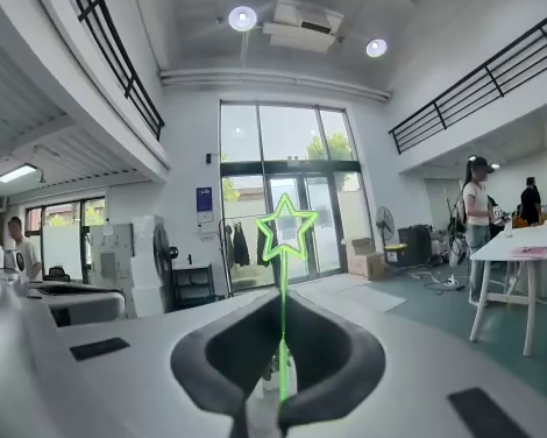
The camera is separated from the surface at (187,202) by 3.09 metres.
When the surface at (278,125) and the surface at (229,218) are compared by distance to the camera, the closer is the surface at (229,218).
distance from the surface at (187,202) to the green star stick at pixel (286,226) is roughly 2.00 metres
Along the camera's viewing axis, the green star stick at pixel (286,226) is 3.68 metres out.
